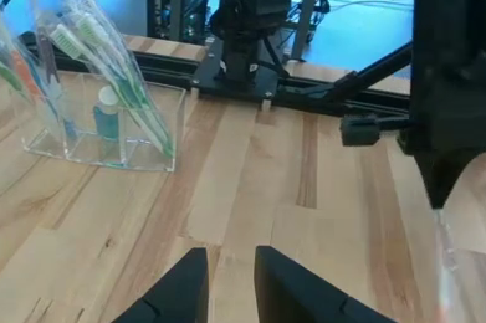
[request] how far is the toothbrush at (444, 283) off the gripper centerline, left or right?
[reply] right: 212mm
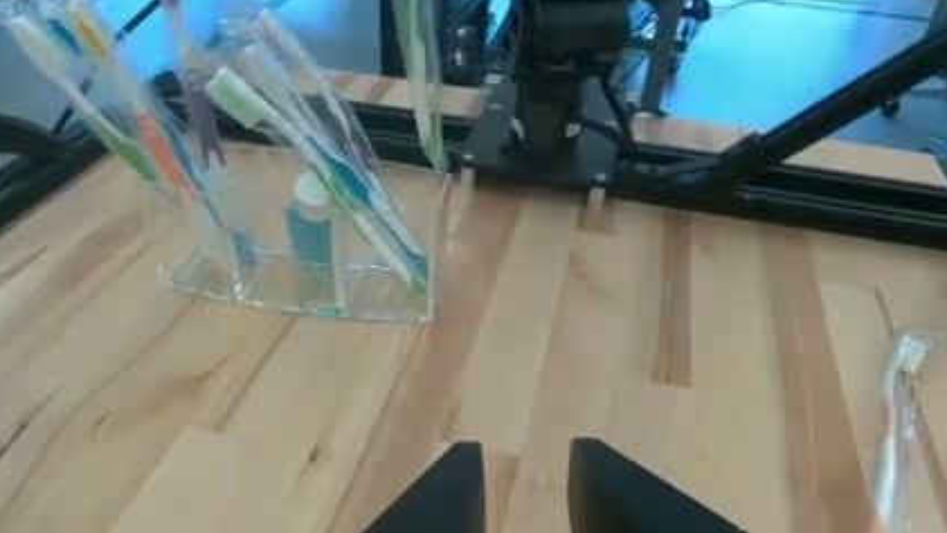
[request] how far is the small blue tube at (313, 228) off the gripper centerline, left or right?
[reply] left: 102mm
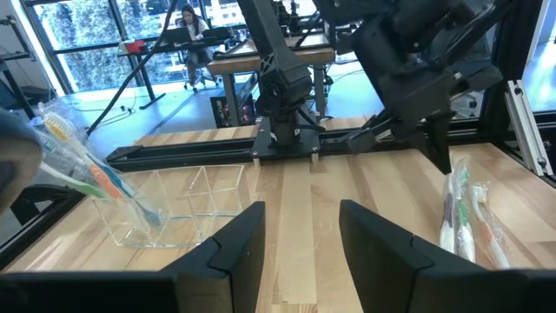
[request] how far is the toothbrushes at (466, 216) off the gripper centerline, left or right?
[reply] right: 214mm
